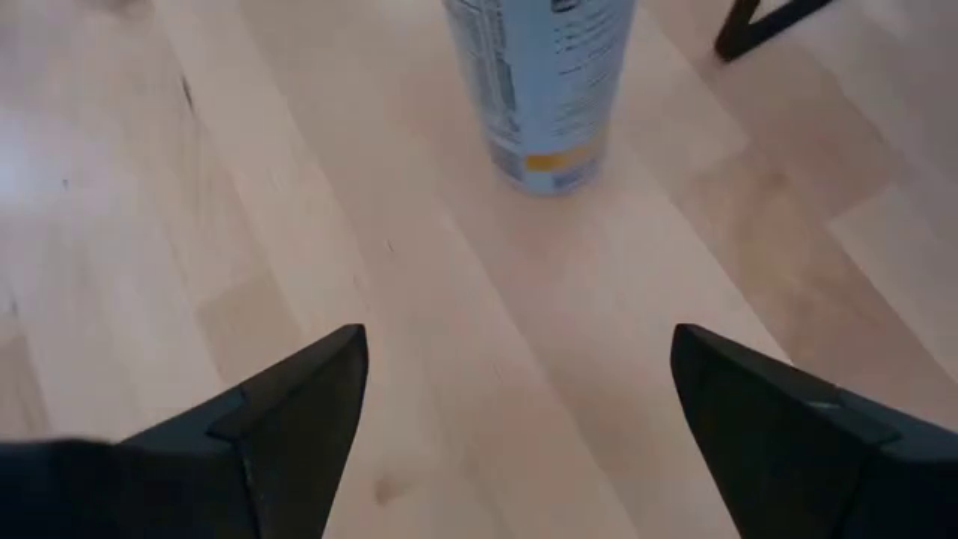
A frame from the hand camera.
Looking at the image, how far left or right of the fingertips is the pale slim canned beverage at (541, 45)? Give it in cm. Answer in JSON. Positive means right.
Answer:
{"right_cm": 0.6}
how far forward must the claw go to be level with the pale slim canned beverage at (541, 45)
Give it in cm. Answer in JSON.
Answer:
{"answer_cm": 4.4}
